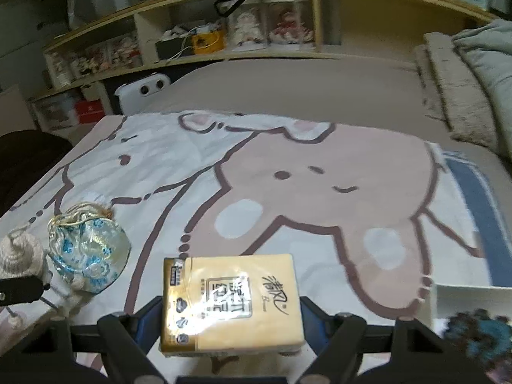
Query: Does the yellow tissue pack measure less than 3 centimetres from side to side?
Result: no
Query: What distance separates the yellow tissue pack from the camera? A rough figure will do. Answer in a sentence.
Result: The distance between the camera and the yellow tissue pack comes out to 12 centimetres.
